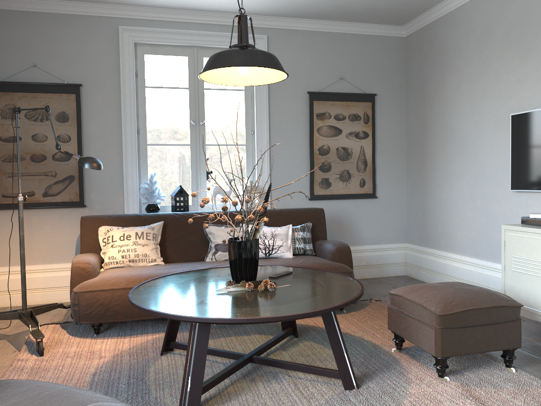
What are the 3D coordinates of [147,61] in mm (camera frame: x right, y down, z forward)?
(-1190, -1339, 4538)

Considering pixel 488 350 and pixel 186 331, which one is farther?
pixel 186 331

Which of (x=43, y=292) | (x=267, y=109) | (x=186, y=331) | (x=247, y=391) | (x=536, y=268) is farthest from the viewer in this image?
(x=267, y=109)

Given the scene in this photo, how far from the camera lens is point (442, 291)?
2.63 metres

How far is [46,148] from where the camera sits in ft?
13.9

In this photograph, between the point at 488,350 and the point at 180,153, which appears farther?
the point at 180,153

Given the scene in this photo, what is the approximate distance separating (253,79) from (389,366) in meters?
1.86

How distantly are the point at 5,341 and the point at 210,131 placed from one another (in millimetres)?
2539

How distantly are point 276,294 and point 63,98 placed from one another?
3006mm

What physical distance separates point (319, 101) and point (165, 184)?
71.1 inches

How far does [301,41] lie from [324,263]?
2464 millimetres

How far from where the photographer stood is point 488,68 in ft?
13.0

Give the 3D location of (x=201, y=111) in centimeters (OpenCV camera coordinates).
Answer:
(-69, -88, 468)

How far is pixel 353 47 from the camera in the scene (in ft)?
16.5

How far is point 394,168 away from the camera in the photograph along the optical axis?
522cm

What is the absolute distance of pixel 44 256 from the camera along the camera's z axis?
4.31m

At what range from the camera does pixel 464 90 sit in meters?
4.28

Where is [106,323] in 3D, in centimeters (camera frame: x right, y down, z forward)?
(-126, 95, 361)

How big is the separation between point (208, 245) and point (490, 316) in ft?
7.62

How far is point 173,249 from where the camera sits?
396cm

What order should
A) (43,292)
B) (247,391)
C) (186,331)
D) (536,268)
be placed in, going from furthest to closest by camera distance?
(43,292) → (186,331) → (536,268) → (247,391)

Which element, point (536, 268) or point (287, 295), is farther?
point (536, 268)

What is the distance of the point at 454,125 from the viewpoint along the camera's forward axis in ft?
14.5
